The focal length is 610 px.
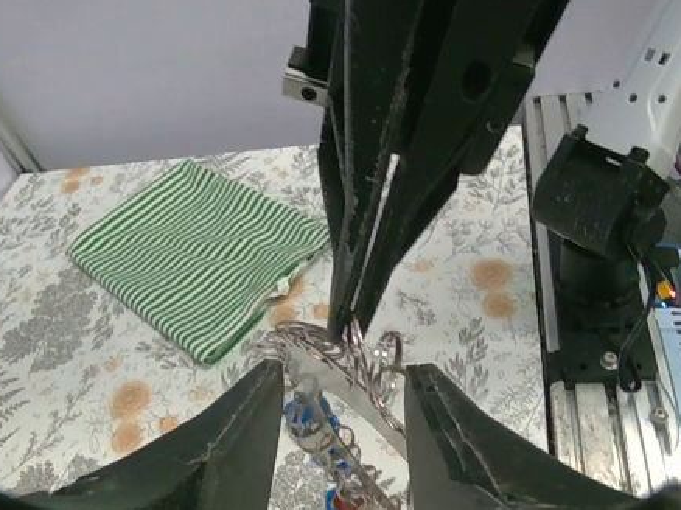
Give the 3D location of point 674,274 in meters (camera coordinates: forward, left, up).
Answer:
(0.528, -0.297, -0.017)

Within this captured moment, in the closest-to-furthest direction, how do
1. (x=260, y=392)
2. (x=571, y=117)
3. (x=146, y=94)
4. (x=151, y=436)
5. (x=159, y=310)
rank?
(x=260, y=392), (x=151, y=436), (x=159, y=310), (x=571, y=117), (x=146, y=94)

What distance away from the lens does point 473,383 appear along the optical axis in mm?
489

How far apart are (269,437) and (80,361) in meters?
0.540

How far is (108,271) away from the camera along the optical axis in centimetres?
68.2

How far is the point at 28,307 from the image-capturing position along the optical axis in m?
0.678

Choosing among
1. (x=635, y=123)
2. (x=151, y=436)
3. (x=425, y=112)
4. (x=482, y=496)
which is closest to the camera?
(x=482, y=496)

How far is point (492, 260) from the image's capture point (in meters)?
0.581

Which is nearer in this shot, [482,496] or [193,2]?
[482,496]

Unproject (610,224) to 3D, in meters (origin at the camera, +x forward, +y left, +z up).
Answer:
(0.411, -0.185, 0.020)

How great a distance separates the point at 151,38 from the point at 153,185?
18.4cm

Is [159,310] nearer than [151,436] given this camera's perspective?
No

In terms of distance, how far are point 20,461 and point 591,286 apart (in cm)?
51.6

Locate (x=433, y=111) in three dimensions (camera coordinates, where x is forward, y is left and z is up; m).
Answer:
(0.159, -0.024, 0.037)

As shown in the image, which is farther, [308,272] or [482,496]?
[308,272]

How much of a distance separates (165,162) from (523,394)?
57.8 centimetres

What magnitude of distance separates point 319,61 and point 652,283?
428mm

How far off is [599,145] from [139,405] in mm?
440

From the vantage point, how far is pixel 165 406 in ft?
1.765

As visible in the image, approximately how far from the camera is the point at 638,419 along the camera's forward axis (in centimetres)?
43.4

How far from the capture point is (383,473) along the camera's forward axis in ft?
1.472

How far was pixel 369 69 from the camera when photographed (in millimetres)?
156

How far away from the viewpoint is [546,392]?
0.476 m
